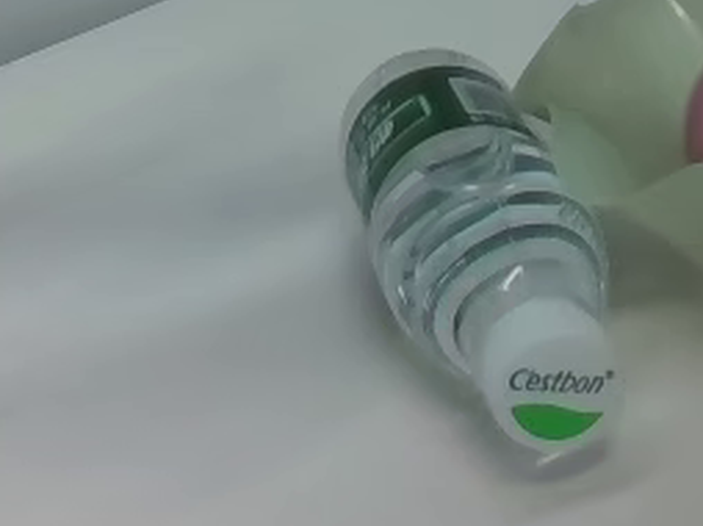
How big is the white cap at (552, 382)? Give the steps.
Physical span ≈ 3.4 cm
Opposite edges: (515, 307), (583, 444)
Apparent span = sqrt((583 - 515)^2 + (444 - 307)^2) = 153 px
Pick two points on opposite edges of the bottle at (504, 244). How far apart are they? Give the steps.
Physical span ≈ 5.7 cm
Opposite edges: (396, 314), (572, 200)
Apparent span = sqrt((572 - 396)^2 + (314 - 200)^2) = 210 px
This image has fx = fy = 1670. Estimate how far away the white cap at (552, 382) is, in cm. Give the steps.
Distance from the camera = focal length * physical span / apparent span = 1670 * 3.4 / 153 = 37.1 cm
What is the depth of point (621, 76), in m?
0.515
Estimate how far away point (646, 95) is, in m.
0.516
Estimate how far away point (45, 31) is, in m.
0.873
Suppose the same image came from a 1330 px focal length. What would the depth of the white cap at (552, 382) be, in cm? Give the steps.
Distance from the camera = focal length * physical span / apparent span = 1330 * 3.4 / 153 = 29.6 cm
